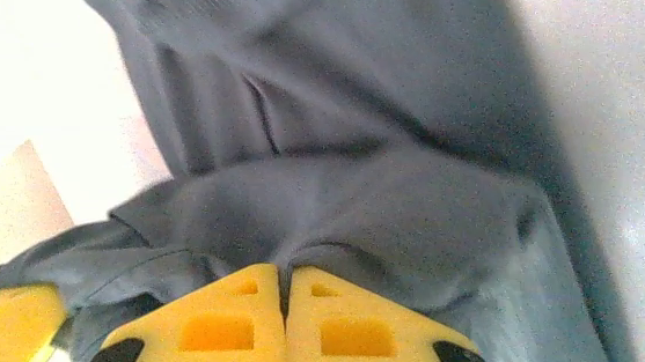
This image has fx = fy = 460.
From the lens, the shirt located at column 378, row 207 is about 126 millimeters away.
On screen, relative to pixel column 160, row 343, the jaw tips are higher.
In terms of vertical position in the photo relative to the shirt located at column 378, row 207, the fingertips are further down.
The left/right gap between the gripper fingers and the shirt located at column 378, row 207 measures 25 millimeters right.
